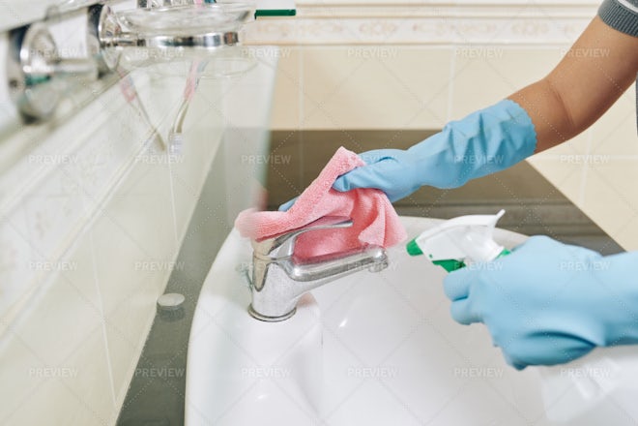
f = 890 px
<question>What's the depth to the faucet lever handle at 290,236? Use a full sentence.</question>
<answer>From the lens, the faucet lever handle at 290,236 is about 898 millimetres away.</answer>
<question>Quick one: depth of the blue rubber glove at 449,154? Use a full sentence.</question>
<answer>In this image, the depth of the blue rubber glove at 449,154 is roughly 1118 millimetres.</answer>
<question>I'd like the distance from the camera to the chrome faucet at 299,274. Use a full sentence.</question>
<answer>Judging by eye, the chrome faucet at 299,274 is 914 millimetres from the camera.</answer>
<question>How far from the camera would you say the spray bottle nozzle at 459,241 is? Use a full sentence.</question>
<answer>The spray bottle nozzle at 459,241 sits 900 millimetres from the camera.</answer>
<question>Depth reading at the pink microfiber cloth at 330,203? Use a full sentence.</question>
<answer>Along the camera's viewing axis, the pink microfiber cloth at 330,203 is 926 millimetres out.</answer>
